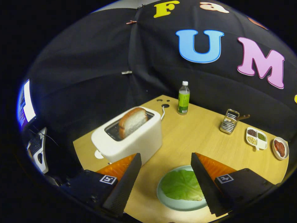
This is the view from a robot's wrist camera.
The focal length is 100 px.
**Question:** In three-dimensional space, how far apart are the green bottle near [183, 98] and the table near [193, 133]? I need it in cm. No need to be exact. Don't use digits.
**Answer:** twenty-one centimetres

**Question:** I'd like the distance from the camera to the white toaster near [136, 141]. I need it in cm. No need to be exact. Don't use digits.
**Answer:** twenty-two centimetres

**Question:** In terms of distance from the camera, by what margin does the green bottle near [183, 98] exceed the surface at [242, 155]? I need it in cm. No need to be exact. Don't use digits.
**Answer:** twenty-six centimetres

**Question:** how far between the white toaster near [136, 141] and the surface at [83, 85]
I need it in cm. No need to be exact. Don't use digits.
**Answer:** seventy centimetres

